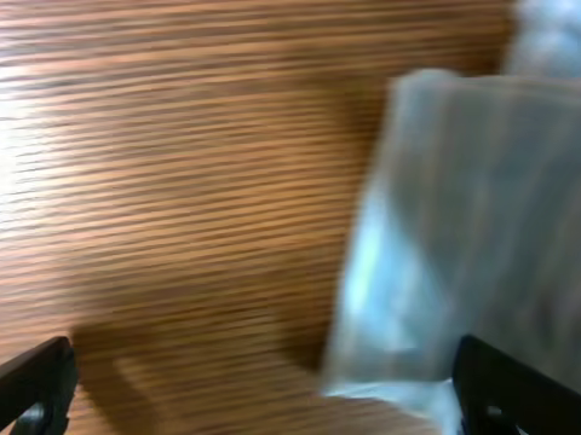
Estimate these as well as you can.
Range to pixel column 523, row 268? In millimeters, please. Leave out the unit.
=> 108
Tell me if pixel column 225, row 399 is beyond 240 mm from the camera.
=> No.
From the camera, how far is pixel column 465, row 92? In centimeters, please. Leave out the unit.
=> 10.0
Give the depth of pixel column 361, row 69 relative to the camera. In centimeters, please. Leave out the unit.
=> 9.6
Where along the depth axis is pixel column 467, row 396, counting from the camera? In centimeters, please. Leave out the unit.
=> 9.2
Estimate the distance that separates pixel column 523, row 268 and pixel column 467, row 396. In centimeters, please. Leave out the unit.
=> 3.9
